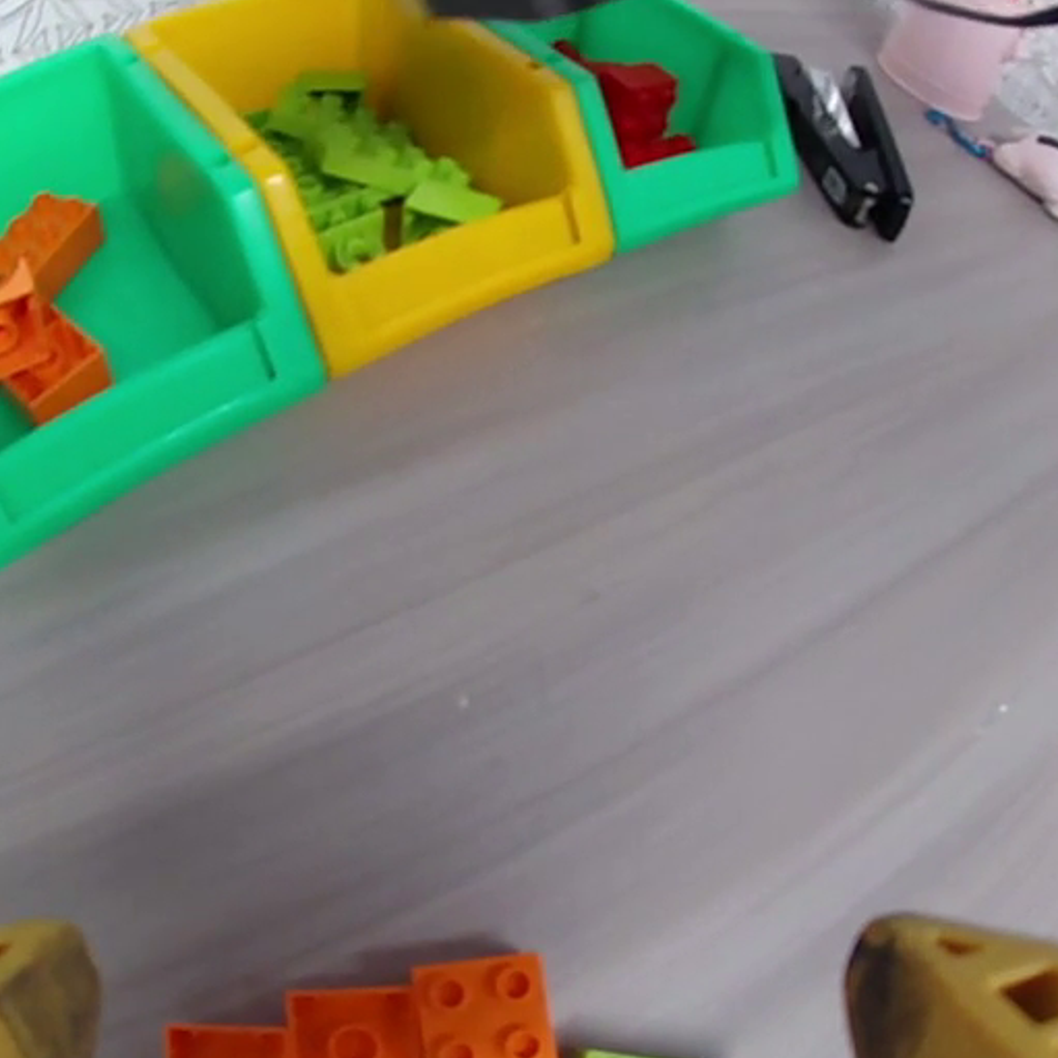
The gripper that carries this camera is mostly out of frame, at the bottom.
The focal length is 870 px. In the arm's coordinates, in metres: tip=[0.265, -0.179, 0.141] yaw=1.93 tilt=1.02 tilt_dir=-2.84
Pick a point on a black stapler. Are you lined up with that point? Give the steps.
Black stapler: at (841, 135)
Spot straight below the gripper: (408, 1007)
Gap right in the image ≈ 0.215 m
Gap up in the image ≈ 0.387 m
Image right, in the arm's axes = (cos(yaw), sin(yaw)) = (cos(1.93), sin(1.93)) = (-0.352, 0.936)
Image up, in the arm's axes = (-sin(yaw), cos(yaw)) = (-0.936, -0.352)
Move = gap right * image right + gap up * image up = 0.215 * (-0.352, 0.936) + 0.387 * (-0.936, -0.352) = (-0.438, 0.065) m
Goal = tip + move = (0.265, -0.179) + (-0.438, 0.065) = (-0.173, -0.114) m
Length of the move = sqrt((-0.438)^2 + 0.065^2) = 0.443 m
Lined up (within 0.02 m)? 0.443 >= 0.02, so no
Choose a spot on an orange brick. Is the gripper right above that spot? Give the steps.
Orange brick: at (485, 1013)
Spot straight below the gripper: (408, 1007)
Gap right in the image ≈ 0.019 m
Gap up in the image ≈ -0.001 m
Image right, in the arm's axes = (cos(yaw), sin(yaw)) = (cos(1.93), sin(1.93)) = (-0.352, 0.936)
Image up, in the arm's axes = (-sin(yaw), cos(yaw)) = (-0.936, -0.352)
Move = gap right * image right + gap up * image up = 0.019 * (-0.352, 0.936) + (-0.001) * (-0.936, -0.352) = (-0.006, 0.018) m
Goal = tip + move = (0.265, -0.179) + (-0.006, 0.018) = (0.259, -0.161) m
Length of the move = sqrt((-0.006)^2 + 0.018^2) = 0.019 m
Lined up (within 0.02 m)? 0.019 < 0.02, so yes
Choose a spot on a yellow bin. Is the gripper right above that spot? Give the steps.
Yellow bin: at (475, 100)
Spot straight below the gripper: (408, 1007)
Gap right in the image ≈ 0.013 m
Gap up in the image ≈ 0.307 m
Image right, in the arm's axes = (cos(yaw), sin(yaw)) = (cos(1.93), sin(1.93)) = (-0.352, 0.936)
Image up, in the arm's axes = (-sin(yaw), cos(yaw)) = (-0.936, -0.352)
Move = gap right * image right + gap up * image up = 0.013 * (-0.352, 0.936) + 0.307 * (-0.936, -0.352) = (-0.292, -0.096) m
Goal = tip + move = (0.265, -0.179) + (-0.292, -0.096) = (-0.027, -0.275) m
Length of the move = sqrt((-0.292)^2 + (-0.096)^2) = 0.307 m
Lined up (within 0.02 m)? 0.307 >= 0.02, so no
